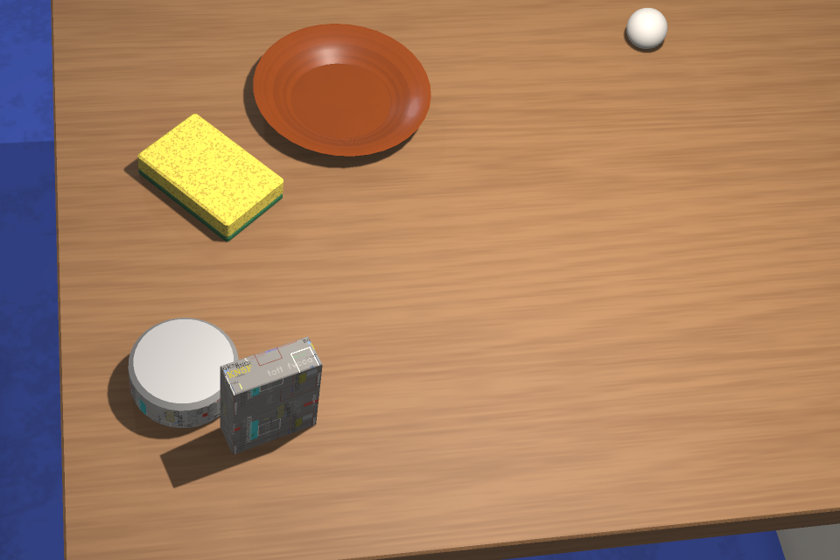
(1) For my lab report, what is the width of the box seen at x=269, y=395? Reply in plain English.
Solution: The box seen at x=269, y=395 measures 0.08 metres across.
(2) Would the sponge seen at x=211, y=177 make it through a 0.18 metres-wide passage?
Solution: Yes
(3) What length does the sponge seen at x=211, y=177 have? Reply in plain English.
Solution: The actual length of the sponge seen at x=211, y=177 is close to 0.11 metres.
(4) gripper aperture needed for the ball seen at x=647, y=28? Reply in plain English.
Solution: In reality, the ball seen at x=647, y=28 is 0.04 metres wide.
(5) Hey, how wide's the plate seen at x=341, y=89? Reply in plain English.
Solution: To fit around the plate seen at x=341, y=89, the fingers should spread 0.16 metres.
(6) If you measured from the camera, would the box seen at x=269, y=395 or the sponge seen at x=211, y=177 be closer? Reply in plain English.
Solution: Out of the box seen at x=269, y=395 and the sponge seen at x=211, y=177, closest to the camera is the box.
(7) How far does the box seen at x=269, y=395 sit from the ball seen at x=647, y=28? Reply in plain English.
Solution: Taking depth into account, the ball seen at x=647, y=28 and the box seen at x=269, y=395 are 0.57 metres apart.
